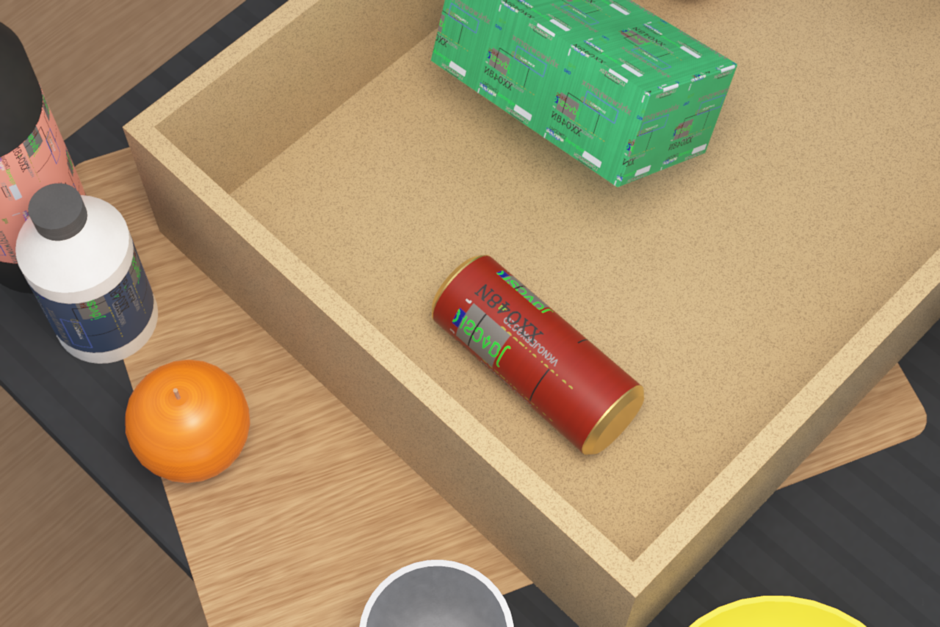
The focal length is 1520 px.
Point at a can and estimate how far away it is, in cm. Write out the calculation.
Position in the image: (537, 354)
Opposite edges: (448, 276), (624, 429)
Size in the image = sqrt((624 - 448)^2 + (429 - 276)^2) = 233 px
Real size: about 13.9 cm
Depth = focal length * real size / size in the image = 1520 * 13.9 / 233 = 90.7 cm
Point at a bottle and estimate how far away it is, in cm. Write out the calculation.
Position in the image: (86, 274)
Opposite edges: (36, 296), (134, 247)
Size in the image = sqrt((134 - 36)^2 + (296 - 247)^2) = 110 px
Real size: about 6.3 cm
Depth = focal length * real size / size in the image = 1520 * 6.3 / 110 = 87.1 cm
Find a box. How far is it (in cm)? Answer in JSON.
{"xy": [590, 78], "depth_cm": 88.3}
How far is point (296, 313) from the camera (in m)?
0.875
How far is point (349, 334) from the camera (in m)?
0.824
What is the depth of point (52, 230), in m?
0.838
